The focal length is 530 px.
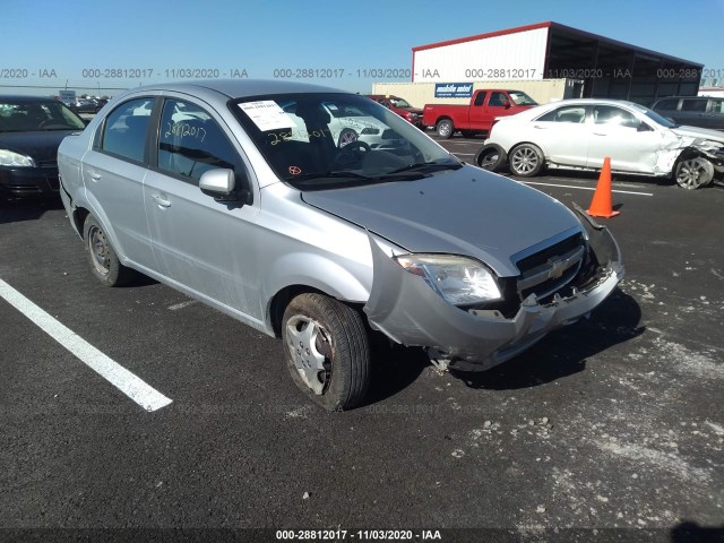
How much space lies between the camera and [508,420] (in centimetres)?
287

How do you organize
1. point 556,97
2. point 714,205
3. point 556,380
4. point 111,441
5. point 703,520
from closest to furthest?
point 703,520 < point 111,441 < point 556,380 < point 714,205 < point 556,97

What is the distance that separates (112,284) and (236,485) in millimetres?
2954

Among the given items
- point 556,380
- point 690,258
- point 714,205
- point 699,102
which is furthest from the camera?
point 699,102

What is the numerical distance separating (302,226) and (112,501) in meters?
1.52

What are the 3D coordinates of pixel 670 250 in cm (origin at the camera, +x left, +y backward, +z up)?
(-335, -581, 23)

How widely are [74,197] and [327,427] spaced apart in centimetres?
328

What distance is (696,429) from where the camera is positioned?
277cm

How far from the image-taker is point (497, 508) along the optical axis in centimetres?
228

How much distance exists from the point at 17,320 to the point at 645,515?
4401 mm

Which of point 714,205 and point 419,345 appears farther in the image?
point 714,205

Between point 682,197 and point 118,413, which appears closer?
point 118,413

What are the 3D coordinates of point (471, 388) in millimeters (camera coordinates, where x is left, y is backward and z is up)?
(-650, -3180, -697)

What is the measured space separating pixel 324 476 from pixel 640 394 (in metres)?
1.91

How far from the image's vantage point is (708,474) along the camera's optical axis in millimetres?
2443

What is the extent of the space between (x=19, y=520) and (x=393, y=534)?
5.12ft

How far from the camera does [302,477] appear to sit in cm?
247

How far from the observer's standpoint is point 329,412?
2959 millimetres

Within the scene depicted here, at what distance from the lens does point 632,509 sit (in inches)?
88.8

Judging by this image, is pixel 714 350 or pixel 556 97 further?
pixel 556 97

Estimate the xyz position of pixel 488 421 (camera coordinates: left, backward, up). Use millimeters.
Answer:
(-675, -2859, -802)

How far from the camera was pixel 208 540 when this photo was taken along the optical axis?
7.02 ft

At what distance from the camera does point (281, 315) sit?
3156 millimetres
